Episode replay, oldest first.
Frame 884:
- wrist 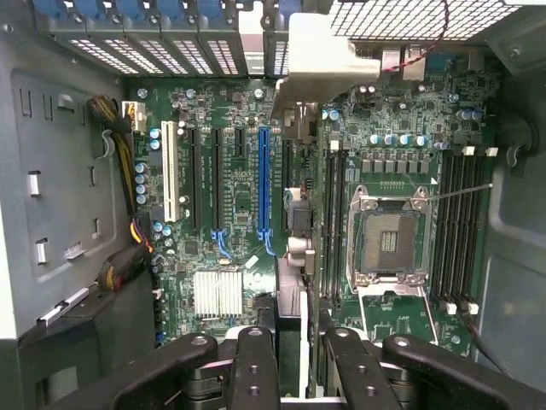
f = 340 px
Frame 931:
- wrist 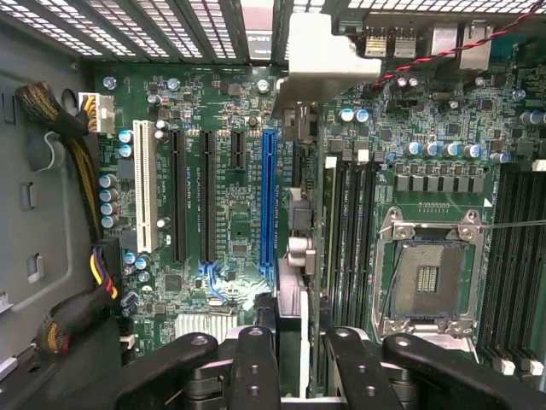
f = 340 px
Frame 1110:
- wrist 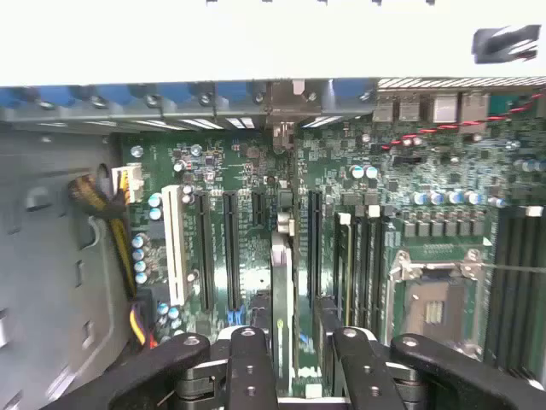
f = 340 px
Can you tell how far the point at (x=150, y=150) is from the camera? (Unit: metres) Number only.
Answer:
0.238
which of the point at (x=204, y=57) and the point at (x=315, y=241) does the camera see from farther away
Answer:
point at (x=315, y=241)
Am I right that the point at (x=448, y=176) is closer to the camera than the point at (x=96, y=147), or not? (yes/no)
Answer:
No
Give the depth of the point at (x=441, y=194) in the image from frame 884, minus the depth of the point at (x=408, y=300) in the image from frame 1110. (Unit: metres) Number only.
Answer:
0.041
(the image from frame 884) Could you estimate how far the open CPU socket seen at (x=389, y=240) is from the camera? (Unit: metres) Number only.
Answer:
0.311
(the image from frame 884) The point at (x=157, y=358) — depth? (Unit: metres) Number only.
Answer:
0.092
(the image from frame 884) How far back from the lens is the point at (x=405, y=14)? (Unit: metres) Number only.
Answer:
0.203
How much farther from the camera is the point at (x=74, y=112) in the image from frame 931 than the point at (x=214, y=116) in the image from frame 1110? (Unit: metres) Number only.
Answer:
0.073
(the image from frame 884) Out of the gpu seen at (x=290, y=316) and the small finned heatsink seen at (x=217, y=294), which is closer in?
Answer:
gpu
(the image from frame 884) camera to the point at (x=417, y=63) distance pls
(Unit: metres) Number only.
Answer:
0.261
